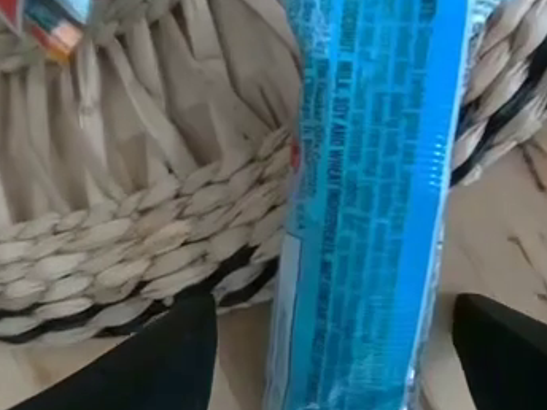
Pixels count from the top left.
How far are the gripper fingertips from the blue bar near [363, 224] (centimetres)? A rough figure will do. 3cm
